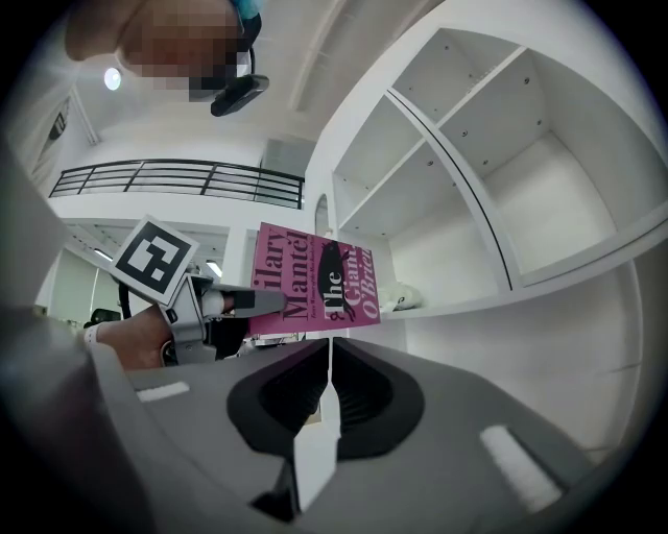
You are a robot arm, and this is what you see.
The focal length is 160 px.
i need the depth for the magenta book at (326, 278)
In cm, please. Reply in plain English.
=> In this image, the depth of the magenta book at (326, 278) is roughly 25.8 cm.
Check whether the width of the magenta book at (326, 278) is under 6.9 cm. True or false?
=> False
